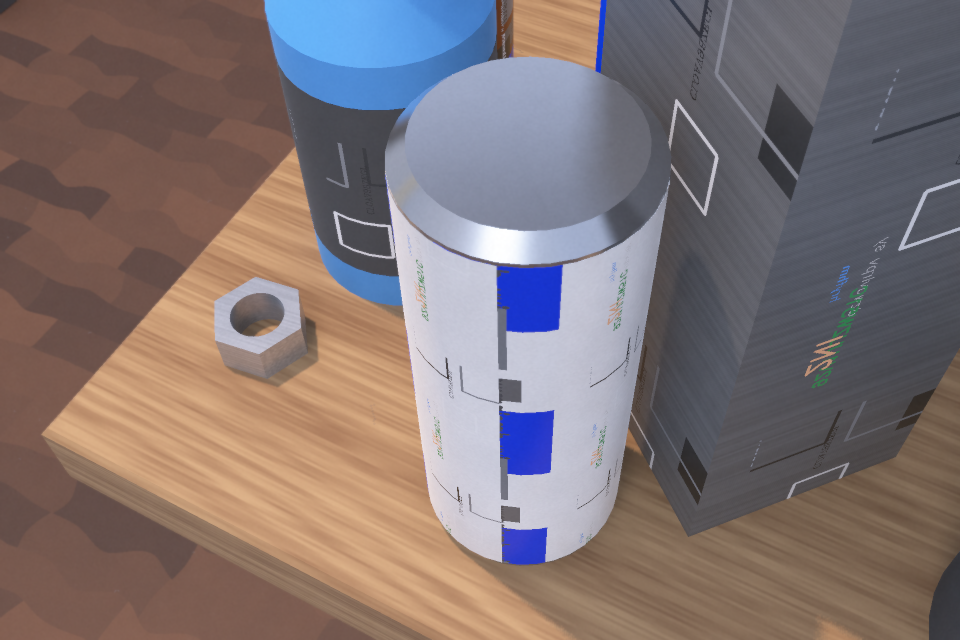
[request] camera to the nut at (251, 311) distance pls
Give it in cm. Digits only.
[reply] 33.5
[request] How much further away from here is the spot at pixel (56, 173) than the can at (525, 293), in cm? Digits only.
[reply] 119.5
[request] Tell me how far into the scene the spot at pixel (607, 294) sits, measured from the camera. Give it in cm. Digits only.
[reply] 19.7
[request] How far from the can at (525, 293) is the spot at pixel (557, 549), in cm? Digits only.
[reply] 11.1
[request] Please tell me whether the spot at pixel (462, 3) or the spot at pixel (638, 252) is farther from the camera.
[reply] spot at pixel (462, 3)
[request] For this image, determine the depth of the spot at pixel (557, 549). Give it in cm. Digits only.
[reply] 28.0
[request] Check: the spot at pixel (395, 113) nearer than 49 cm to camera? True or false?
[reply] True.
